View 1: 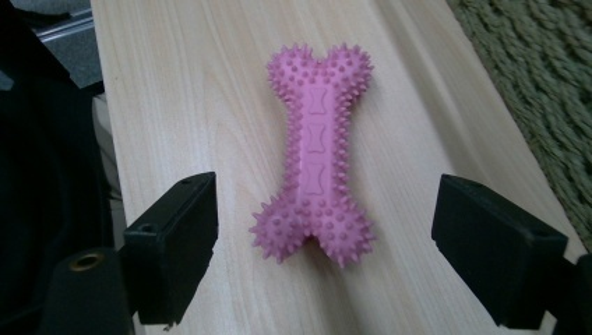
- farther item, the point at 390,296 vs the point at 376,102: The point at 376,102
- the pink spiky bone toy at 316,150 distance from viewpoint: 146 mm
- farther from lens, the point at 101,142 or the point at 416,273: The point at 101,142
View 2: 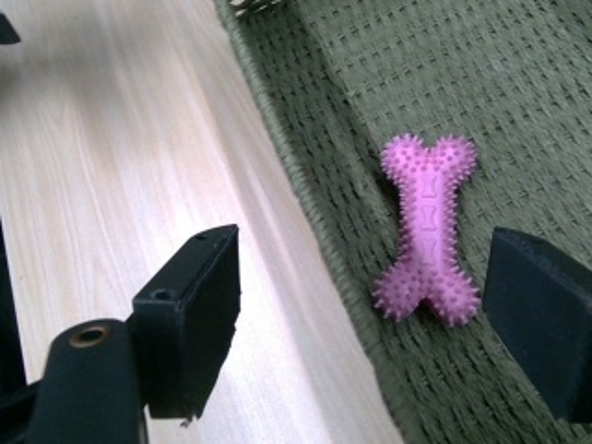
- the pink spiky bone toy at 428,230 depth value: 227 mm
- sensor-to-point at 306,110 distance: 307 mm
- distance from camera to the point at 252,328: 267 mm
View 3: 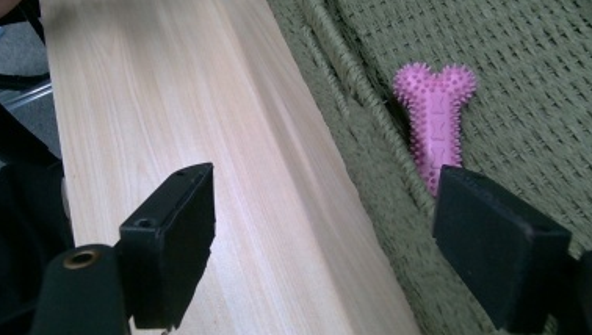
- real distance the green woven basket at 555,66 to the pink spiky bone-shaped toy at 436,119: 121 mm
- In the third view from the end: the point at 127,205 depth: 179 mm
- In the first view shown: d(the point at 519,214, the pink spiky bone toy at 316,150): 89 mm
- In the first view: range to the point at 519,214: 71 mm
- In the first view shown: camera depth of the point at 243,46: 204 mm
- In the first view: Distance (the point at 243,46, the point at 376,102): 96 mm
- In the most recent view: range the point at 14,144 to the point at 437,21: 604 mm
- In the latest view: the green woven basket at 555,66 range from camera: 267 mm
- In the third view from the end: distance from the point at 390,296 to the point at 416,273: 18 mm
